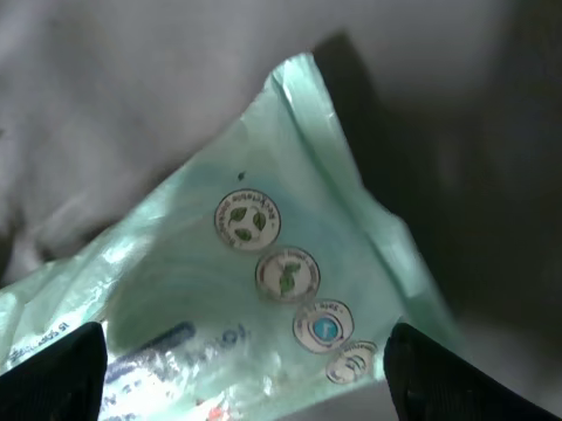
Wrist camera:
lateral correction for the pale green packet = right: 0.2 cm
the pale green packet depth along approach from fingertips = 1.0 cm
